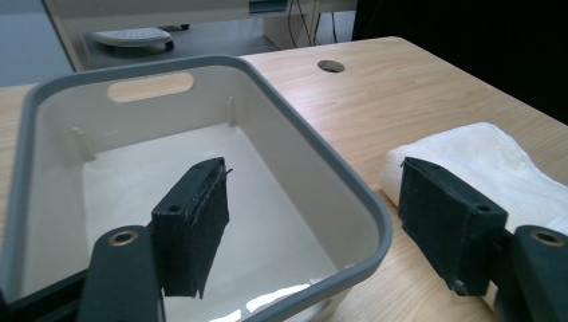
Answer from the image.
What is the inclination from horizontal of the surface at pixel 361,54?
approx. 0°
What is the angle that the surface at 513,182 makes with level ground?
approx. 15°
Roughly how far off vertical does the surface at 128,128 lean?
approx. 6°
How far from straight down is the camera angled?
approx. 47°
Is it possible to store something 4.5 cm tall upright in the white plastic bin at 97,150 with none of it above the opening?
yep
